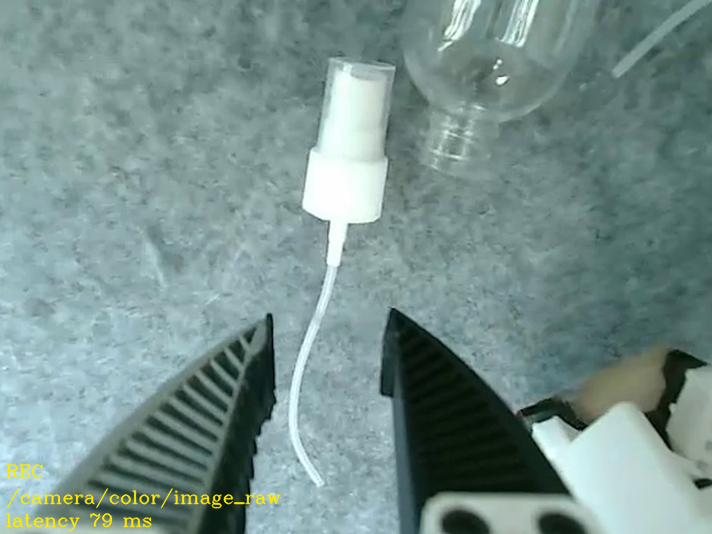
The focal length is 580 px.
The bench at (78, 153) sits 17.7 centimetres from the camera.
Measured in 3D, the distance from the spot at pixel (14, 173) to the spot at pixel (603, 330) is 20.0 centimetres.
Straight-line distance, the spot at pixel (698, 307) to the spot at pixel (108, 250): 19.7 centimetres.
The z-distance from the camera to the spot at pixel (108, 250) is 18.9 centimetres.
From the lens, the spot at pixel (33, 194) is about 18.2 centimetres away.
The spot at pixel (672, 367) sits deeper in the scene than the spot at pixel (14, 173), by 2.8 centimetres.
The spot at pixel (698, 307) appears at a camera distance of 19.8 centimetres.
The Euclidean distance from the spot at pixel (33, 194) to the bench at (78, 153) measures 2.1 centimetres.
